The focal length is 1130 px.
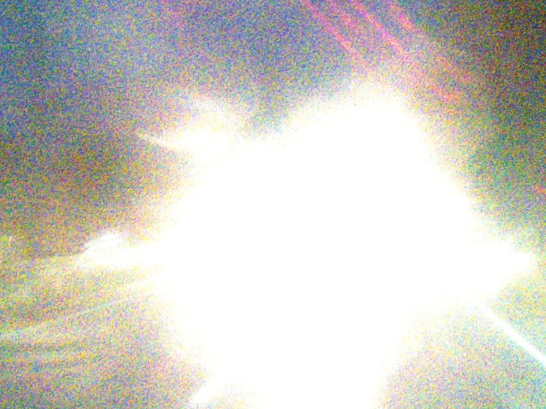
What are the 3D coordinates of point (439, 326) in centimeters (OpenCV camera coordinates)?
(247, 175, 1673)

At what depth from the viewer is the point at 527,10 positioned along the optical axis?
2965cm

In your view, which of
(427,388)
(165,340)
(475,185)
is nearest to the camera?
(427,388)

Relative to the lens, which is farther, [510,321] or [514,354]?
[510,321]

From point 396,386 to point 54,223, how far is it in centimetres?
1536

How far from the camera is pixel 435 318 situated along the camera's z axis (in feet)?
60.2

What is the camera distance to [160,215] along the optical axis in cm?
3379

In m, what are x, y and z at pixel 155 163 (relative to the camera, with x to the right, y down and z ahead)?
(-3.34, -1.11, 33.36)

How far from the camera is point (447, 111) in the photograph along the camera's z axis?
69.8 meters

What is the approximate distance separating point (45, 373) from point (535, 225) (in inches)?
1000

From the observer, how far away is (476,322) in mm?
16945

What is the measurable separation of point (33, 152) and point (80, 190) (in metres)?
17.0

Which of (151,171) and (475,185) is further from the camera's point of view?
(475,185)

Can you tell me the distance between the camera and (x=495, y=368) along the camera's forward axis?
39.4 ft

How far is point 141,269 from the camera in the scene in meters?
31.2

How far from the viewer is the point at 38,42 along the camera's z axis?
1631 inches

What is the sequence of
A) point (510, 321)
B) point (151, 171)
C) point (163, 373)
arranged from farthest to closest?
1. point (151, 171)
2. point (510, 321)
3. point (163, 373)

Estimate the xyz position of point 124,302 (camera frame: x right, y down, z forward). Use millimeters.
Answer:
(-2741, 1747, 21739)

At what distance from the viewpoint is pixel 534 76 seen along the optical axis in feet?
128

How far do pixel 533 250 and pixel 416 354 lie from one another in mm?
16958

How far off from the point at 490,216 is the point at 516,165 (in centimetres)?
1264

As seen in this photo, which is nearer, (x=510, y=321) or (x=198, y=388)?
(x=198, y=388)

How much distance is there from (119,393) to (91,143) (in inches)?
655
